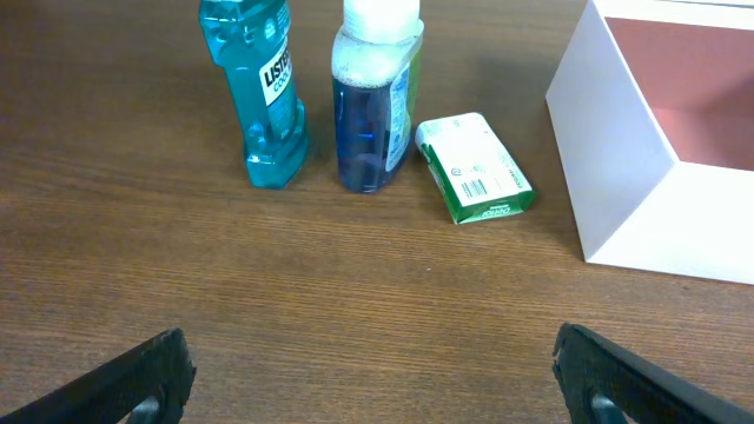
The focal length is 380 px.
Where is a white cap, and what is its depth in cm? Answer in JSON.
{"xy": [381, 17], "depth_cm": 20.1}
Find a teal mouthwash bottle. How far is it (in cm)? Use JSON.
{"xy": [262, 87], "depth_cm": 21.7}
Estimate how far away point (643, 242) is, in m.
0.23
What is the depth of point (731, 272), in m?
0.23
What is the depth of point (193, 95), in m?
0.35
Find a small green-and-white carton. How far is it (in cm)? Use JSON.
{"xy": [477, 167], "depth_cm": 26.8}
